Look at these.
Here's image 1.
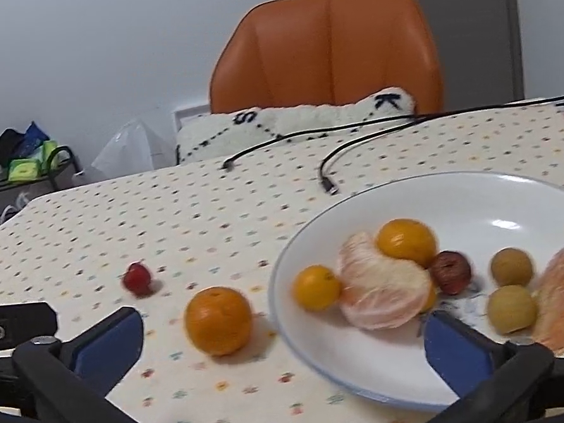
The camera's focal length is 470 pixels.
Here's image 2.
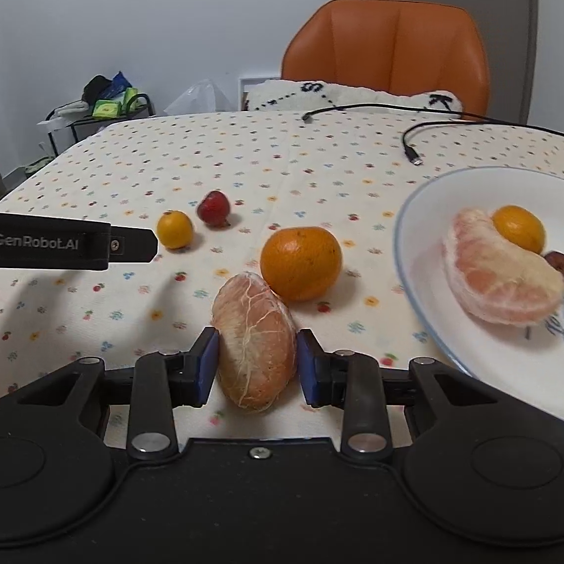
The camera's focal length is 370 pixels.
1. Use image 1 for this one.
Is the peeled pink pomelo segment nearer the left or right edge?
Right.
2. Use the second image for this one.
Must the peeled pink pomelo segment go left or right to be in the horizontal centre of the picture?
Left.
